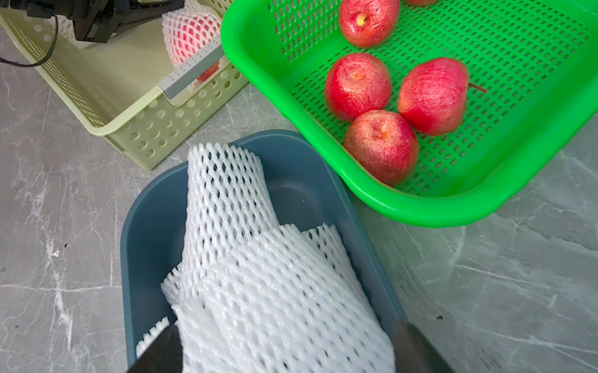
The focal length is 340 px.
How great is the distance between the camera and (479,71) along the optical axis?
0.34 meters

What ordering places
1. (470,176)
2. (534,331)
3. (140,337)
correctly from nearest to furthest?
(140,337) → (534,331) → (470,176)

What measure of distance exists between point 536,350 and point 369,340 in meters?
0.13

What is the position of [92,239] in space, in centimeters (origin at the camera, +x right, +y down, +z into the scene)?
(-19.9, 4.7, 33.1)

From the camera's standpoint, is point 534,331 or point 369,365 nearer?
point 369,365

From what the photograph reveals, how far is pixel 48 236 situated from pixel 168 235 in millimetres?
147

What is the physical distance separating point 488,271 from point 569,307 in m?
0.05

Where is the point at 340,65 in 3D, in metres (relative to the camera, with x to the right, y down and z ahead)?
(0.037, -0.103, 0.301)

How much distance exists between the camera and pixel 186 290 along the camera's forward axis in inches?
9.37

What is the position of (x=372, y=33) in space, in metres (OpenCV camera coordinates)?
(0.077, -0.151, 0.346)

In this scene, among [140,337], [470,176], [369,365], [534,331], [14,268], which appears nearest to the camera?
[369,365]

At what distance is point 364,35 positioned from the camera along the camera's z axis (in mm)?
349

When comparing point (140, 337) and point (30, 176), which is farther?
point (30, 176)

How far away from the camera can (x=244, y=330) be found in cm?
19.4

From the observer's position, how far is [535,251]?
276 mm

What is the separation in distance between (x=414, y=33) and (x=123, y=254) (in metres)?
0.35

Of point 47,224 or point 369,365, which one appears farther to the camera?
point 47,224

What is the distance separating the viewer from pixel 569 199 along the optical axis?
0.29 m

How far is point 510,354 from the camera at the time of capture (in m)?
0.25

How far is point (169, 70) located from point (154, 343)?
0.39 metres

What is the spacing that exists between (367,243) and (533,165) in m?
0.10

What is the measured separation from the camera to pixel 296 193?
319 mm

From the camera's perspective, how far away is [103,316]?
30.1 centimetres
